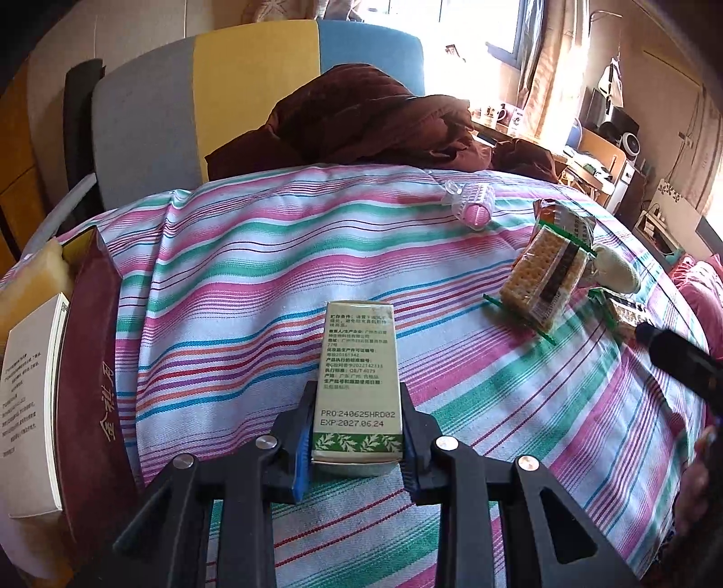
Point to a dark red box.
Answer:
[93,376]

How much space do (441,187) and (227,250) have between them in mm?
261

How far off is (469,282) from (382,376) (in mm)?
128

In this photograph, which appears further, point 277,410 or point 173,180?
point 173,180

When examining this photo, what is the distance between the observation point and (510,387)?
0.14 meters

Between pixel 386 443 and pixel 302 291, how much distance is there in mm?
102

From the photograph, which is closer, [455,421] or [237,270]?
[455,421]

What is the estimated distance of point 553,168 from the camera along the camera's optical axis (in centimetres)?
43.3

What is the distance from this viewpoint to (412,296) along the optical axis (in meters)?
0.18

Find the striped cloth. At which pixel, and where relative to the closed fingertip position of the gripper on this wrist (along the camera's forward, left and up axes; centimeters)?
[253, 281], offset (3.6, 6.4, 5.7)

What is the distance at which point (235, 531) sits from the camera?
0.04m

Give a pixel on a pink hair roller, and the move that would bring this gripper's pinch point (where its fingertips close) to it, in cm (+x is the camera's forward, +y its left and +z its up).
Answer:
[470,206], offset (10.6, -11.1, 14.1)

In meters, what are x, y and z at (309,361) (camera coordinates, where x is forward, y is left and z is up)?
(0.131, 0.022, -0.021)

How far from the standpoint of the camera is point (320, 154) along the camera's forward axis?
327 mm

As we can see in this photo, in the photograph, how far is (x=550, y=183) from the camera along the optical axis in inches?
17.47

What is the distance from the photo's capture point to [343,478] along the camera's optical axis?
100mm

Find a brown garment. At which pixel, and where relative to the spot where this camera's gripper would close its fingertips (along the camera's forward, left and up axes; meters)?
(371, 122), offset (0.145, -0.019, 0.268)

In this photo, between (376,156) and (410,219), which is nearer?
(410,219)

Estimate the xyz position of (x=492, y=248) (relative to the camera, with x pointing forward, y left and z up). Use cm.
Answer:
(23.0, -12.7, 6.2)

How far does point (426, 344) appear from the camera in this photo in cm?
15.2

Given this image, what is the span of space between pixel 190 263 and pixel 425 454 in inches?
7.63
